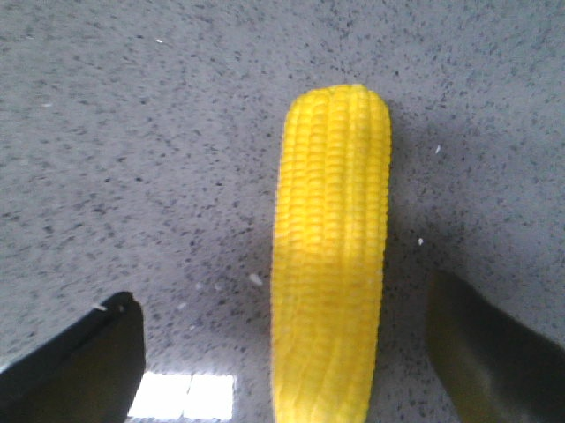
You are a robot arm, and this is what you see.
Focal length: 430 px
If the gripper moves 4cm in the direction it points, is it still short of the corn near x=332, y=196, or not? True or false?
True.
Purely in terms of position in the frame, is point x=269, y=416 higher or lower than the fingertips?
In the frame, point x=269, y=416 appears lower than the fingertips.
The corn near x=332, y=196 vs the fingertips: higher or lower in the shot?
The corn near x=332, y=196 is higher in the shot.
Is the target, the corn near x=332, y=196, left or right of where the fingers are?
The corn near x=332, y=196? right.
